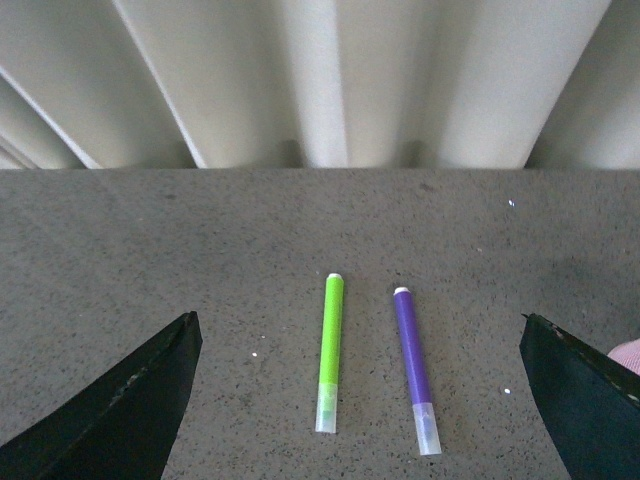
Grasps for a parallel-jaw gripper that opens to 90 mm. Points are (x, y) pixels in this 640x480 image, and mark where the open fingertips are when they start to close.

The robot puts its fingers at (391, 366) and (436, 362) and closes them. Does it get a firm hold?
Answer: Yes

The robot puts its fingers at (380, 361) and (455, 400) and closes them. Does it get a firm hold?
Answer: Yes

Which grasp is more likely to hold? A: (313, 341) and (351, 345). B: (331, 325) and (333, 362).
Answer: A

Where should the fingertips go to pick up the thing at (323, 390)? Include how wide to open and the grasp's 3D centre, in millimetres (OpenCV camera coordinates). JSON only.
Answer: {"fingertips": [[309, 347], [353, 350]], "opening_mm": 38, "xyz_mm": [10, 87, 338]}

